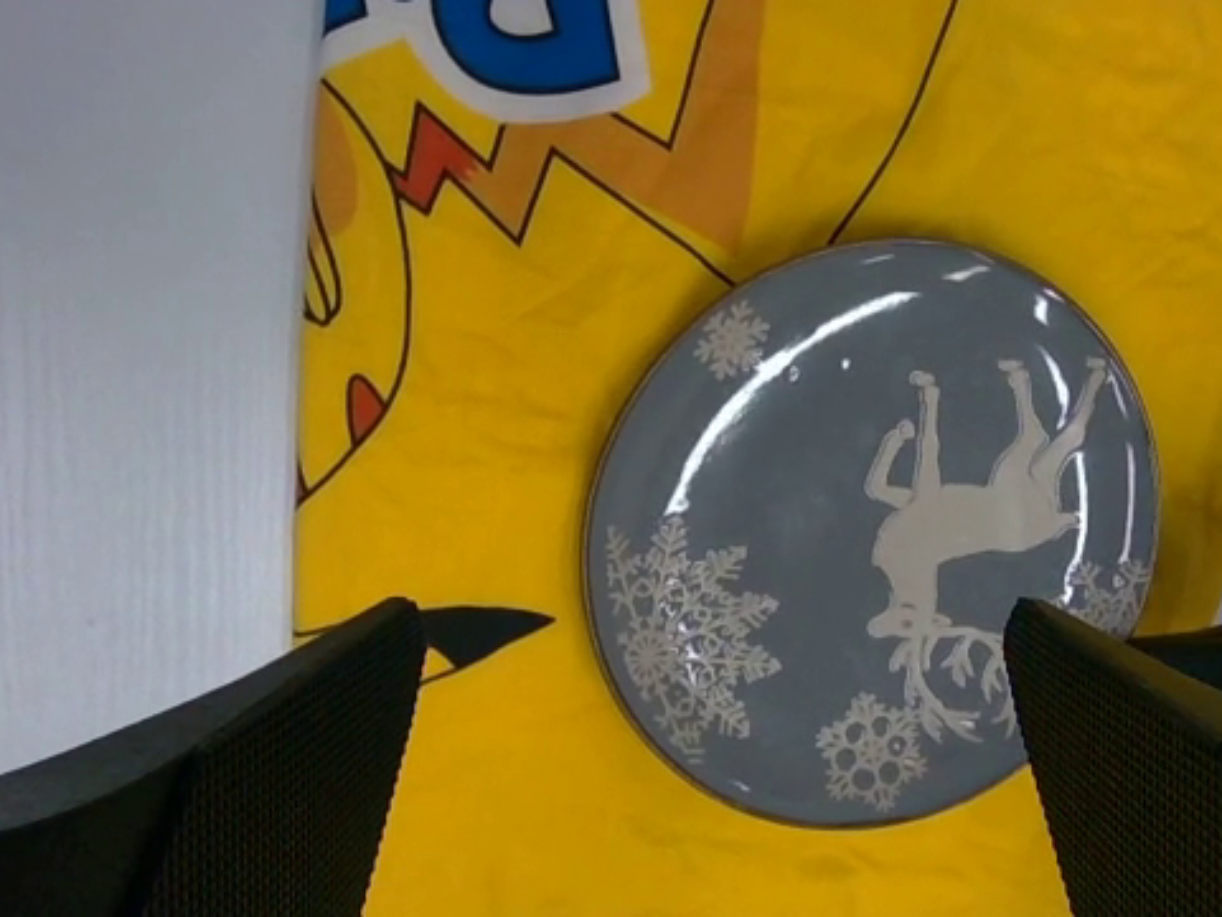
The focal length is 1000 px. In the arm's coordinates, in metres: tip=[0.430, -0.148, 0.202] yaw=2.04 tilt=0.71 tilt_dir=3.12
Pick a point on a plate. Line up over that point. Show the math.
Plate: at (893, 445)
Spot straight below the gripper: (502, 418)
Error right in the picture: about 0.138 m
Error up in the picture: about -0.018 m
Picture right, in the arm's axes = (cos(yaw), sin(yaw)) = (cos(2.04), sin(2.04)) = (-0.452, 0.892)
Picture up, in the arm's axes = (-sin(yaw), cos(yaw)) = (-0.892, -0.452)
Move = error right * picture right + error up * picture up = 0.138 * (-0.452, 0.892) + (-0.018) * (-0.892, -0.452) = (-0.046, 0.131) m
Goal = tip + move = (0.430, -0.148) + (-0.046, 0.131) = (0.384, -0.017) m
Length of the move = sqrt((-0.046)^2 + 0.131^2) = 0.139 m
Lined up before moving (within 0.02 m)? 0.139 >= 0.02, so no
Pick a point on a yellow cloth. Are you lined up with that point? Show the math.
Yellow cloth: at (1119, 64)
Spot straight below the gripper: (502, 418)
Error right in the picture: about 0.224 m
Error up in the picture: about 0.114 m
Picture right, in the arm's axes = (cos(yaw), sin(yaw)) = (cos(2.04), sin(2.04)) = (-0.452, 0.892)
Picture up, in the arm's axes = (-sin(yaw), cos(yaw)) = (-0.892, -0.452)
Move = error right * picture right + error up * picture up = 0.224 * (-0.452, 0.892) + 0.114 * (-0.892, -0.452) = (-0.203, 0.148) m
Goal = tip + move = (0.430, -0.148) + (-0.203, 0.148) = (0.227, 0.000) m
Length of the move = sqrt((-0.203)^2 + 0.148^2) = 0.251 m
Lined up (within 0.02 m)? 0.251 >= 0.02, so no
